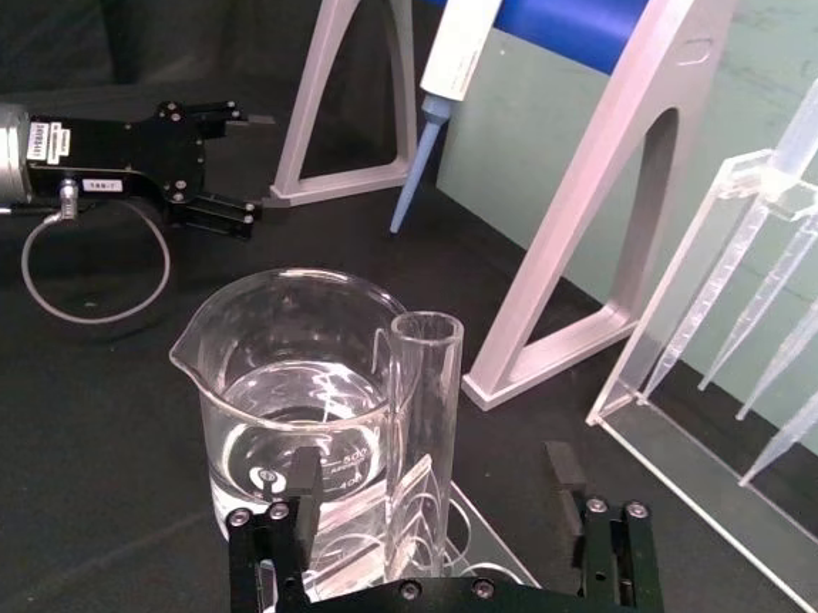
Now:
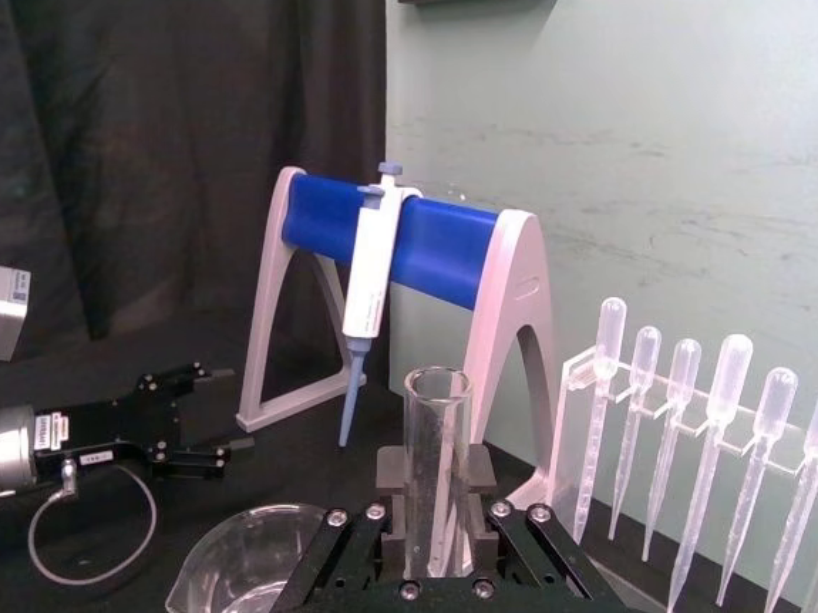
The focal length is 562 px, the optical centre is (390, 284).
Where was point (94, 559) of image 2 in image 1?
[100, 303]
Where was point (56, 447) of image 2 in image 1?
[53, 161]
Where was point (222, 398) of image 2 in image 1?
[256, 165]
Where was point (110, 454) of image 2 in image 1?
[119, 184]
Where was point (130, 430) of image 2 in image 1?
[144, 161]
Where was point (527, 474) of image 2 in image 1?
[594, 308]
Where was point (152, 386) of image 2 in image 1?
[175, 116]
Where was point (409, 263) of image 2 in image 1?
[527, 4]
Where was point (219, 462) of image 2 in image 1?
[247, 219]
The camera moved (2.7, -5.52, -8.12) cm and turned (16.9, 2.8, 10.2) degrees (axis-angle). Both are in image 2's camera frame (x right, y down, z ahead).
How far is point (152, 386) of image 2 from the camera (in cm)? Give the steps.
In image 1: (175, 116)
Lens distortion: small
Corrected for the turn = (175, 116) rotated by (-16.9, -2.8, -10.2) degrees = (139, 326)
Disparity in y = 326 − 386 = -60 px
Pixels from centre = 326 − 284 = 42 px
Depth = (focal length × move down − pixels from centre × move ahead) ÷ disparity = (562 × (-5.52) − 42 × (-8.12)) ÷ (-60) = (-3102.24 − (-341.04)) ÷ (-60) = -2761.2 ÷ (-60) = 46.0 cm
